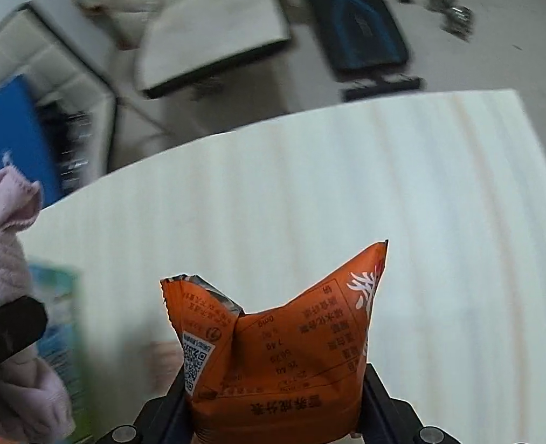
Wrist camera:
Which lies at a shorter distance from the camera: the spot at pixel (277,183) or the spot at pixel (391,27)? The spot at pixel (277,183)
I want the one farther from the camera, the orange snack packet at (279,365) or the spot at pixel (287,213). The spot at pixel (287,213)
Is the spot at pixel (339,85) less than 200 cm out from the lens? Yep
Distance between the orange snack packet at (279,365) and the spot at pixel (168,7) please About 114.9 cm
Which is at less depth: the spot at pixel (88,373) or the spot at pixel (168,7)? The spot at pixel (88,373)
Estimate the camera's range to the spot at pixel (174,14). About 86.3 cm
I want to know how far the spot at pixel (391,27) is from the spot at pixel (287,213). About 108.7 cm
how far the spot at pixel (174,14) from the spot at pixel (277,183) About 90.3 cm
